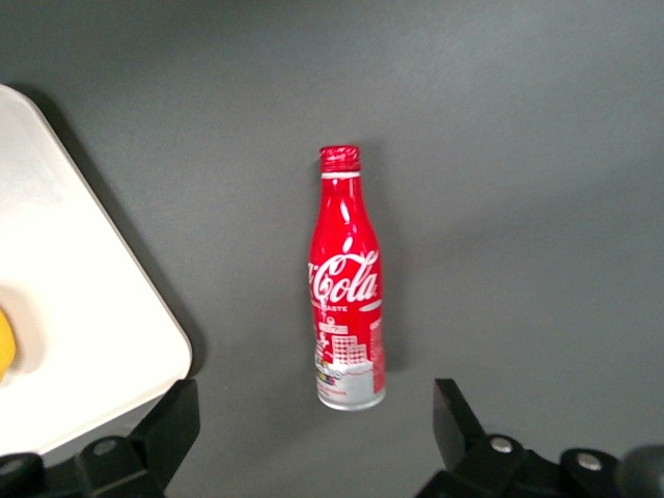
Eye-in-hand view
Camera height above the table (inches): 12.1
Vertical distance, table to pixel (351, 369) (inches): 1.9
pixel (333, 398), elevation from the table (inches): 1.8
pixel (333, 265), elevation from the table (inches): 1.9
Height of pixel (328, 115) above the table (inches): 0.0
